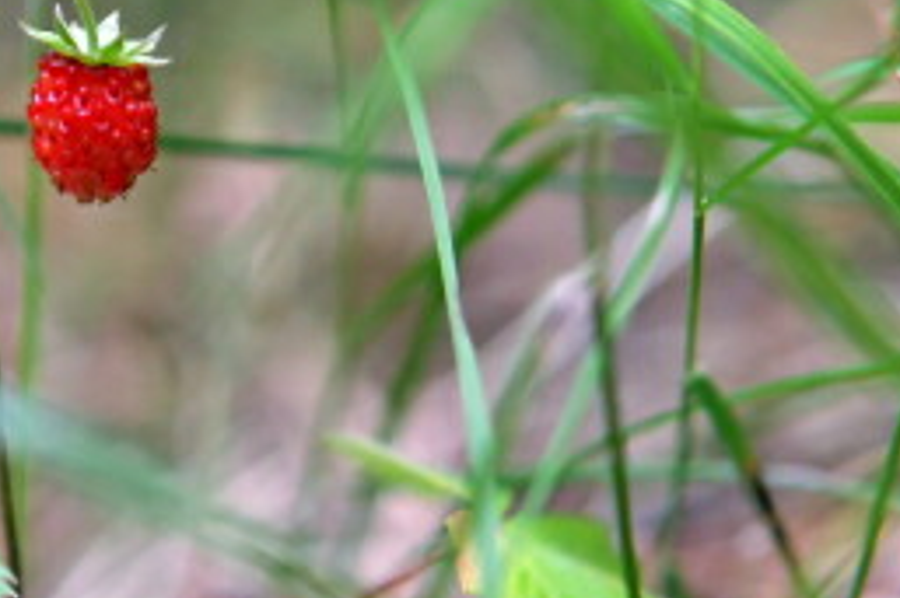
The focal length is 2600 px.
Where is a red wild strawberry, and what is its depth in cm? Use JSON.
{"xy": [92, 110], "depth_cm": 22.2}
